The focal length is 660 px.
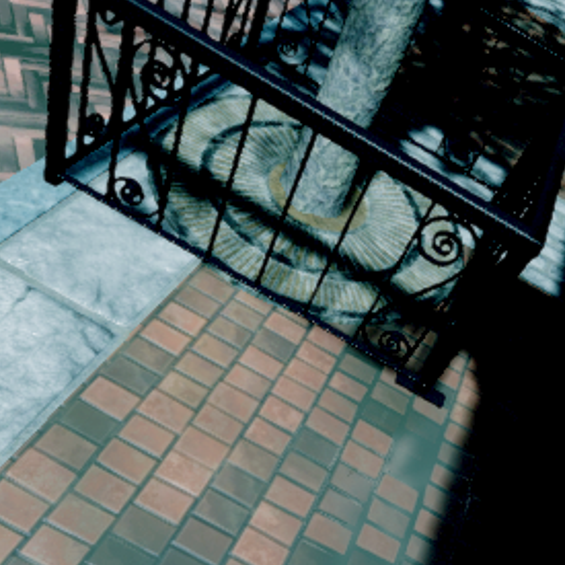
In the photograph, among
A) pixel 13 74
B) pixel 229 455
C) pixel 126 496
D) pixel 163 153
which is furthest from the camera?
pixel 13 74

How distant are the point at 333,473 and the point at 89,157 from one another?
1.98 m

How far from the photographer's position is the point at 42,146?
3696 mm

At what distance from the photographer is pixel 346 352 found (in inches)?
124

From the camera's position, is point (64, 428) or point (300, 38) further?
point (300, 38)

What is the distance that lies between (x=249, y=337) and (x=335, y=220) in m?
1.04

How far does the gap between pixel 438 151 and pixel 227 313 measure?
2368 mm

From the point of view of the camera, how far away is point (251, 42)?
15.2ft

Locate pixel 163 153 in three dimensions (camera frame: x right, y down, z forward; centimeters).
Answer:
(-59, -67, 371)

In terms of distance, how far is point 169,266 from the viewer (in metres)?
3.17

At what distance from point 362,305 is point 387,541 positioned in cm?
124

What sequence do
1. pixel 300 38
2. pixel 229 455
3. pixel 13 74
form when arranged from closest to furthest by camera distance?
1. pixel 229 455
2. pixel 13 74
3. pixel 300 38

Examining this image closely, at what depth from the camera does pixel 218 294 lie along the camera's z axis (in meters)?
3.17

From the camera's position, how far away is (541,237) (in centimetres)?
236

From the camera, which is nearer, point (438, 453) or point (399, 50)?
point (438, 453)

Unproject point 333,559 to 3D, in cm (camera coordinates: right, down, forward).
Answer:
(20, 105, 241)

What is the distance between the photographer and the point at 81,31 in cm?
453

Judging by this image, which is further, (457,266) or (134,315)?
(457,266)

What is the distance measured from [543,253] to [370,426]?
209 cm

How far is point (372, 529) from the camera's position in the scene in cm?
253

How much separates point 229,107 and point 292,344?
5.81 ft

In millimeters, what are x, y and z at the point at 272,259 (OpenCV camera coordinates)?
(-27, -103, 3385)

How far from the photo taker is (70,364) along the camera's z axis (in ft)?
8.77
